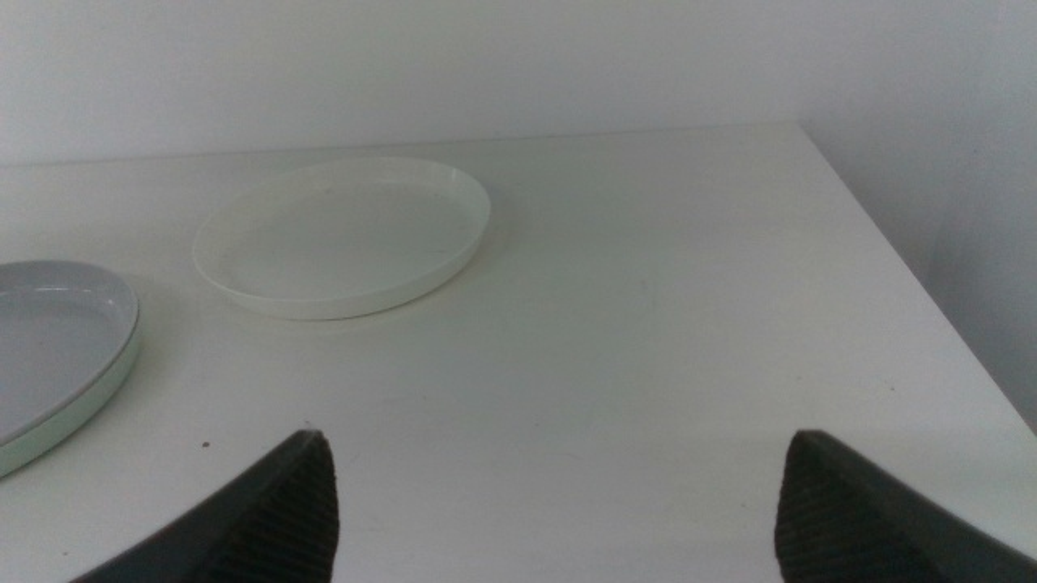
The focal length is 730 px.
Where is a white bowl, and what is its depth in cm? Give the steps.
Pixel: (345, 235)
Opposite edges: (195, 264), (492, 214)
Span in pixels = sqrt((492 - 195)^2 + (264 - 214)^2) = 301 px
Actual span ≈ 18.4 cm
Distance from the camera = focal length * actual span / span in pixels = 730 * 18.4 / 301 = 44.6 cm
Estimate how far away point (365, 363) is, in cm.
38.1
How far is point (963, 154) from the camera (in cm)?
61.1
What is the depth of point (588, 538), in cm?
28.4
